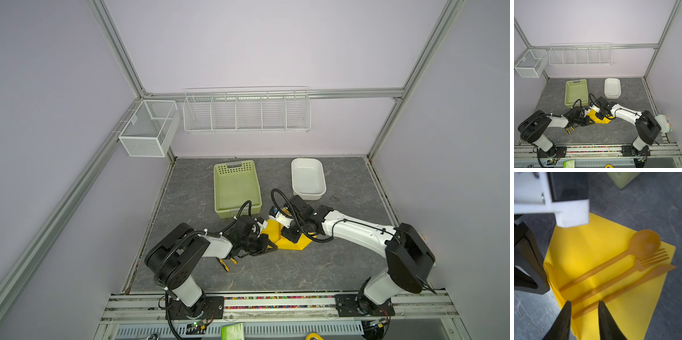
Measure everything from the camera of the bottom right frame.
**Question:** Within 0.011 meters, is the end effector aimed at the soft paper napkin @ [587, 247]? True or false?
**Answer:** False.

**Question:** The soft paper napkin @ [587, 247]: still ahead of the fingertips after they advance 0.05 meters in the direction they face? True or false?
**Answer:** True.

